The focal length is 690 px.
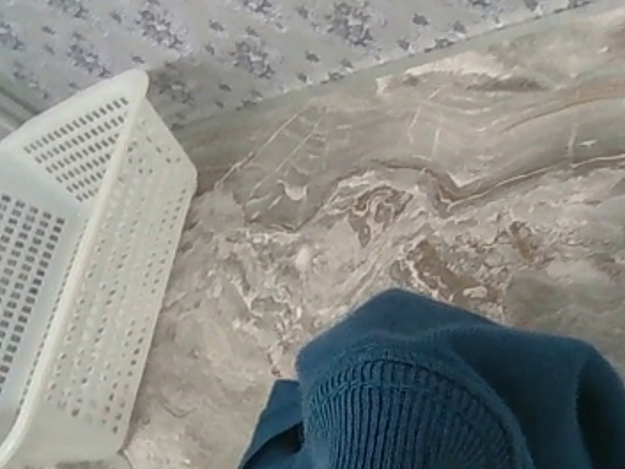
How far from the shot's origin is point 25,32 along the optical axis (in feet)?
2.360

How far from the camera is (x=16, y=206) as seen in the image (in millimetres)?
752

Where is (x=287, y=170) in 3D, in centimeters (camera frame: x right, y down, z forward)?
(-1.9, -5.3, 59.3)

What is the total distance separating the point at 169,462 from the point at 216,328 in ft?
0.344

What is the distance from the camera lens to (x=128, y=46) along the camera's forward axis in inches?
27.22

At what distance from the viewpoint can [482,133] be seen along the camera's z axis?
46.7 centimetres

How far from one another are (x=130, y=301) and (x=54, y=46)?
1.018 feet

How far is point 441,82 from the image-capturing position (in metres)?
0.522

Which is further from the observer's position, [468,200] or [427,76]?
[427,76]

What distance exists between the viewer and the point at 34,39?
2.377ft

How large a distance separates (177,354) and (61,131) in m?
0.275

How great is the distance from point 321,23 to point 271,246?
19.2cm

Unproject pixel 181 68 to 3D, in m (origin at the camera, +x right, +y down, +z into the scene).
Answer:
(-0.124, -0.160, 0.696)

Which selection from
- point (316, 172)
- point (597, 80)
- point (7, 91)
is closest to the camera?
point (597, 80)

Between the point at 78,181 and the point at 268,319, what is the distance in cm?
33.7

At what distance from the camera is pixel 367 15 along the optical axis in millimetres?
563

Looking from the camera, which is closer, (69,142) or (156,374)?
(156,374)

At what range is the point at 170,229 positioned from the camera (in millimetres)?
623

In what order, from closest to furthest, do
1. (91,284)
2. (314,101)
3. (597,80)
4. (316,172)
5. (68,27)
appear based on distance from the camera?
(597,80), (91,284), (316,172), (314,101), (68,27)

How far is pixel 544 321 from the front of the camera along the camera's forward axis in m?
0.367

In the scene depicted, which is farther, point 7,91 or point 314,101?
point 7,91

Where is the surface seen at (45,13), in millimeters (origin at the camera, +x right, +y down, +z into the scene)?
(-244, -204, 681)

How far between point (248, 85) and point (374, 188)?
0.236 metres
